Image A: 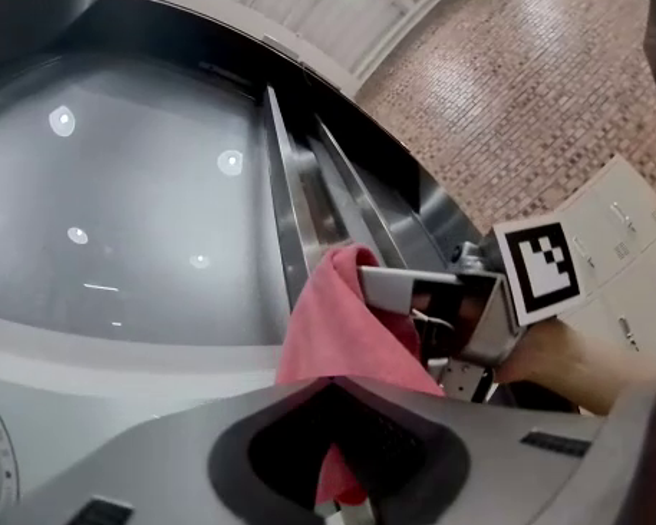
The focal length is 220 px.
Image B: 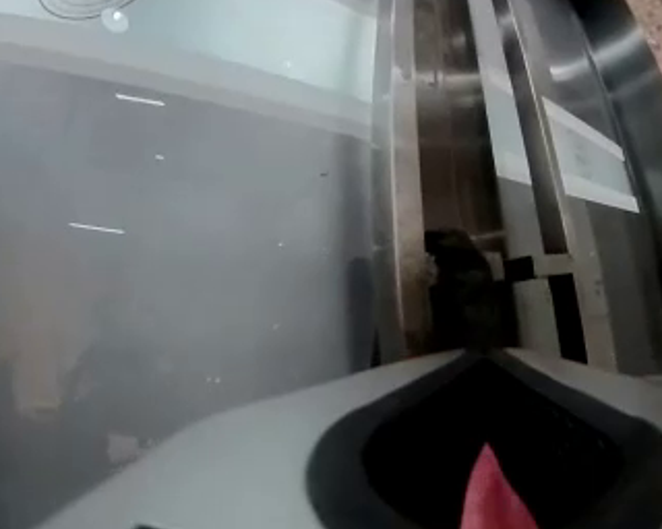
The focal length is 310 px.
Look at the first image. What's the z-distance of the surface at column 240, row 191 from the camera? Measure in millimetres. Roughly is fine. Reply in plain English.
Its depth is about 357 millimetres.
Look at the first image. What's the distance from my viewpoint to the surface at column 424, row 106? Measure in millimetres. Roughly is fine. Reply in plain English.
The surface at column 424, row 106 sits about 1932 millimetres away.
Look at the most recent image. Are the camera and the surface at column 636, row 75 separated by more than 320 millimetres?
yes
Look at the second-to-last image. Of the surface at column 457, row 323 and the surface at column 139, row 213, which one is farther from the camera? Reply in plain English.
The surface at column 139, row 213, it's more distant.
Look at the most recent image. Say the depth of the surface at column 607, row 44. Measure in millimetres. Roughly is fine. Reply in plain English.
I'd say 659 millimetres.
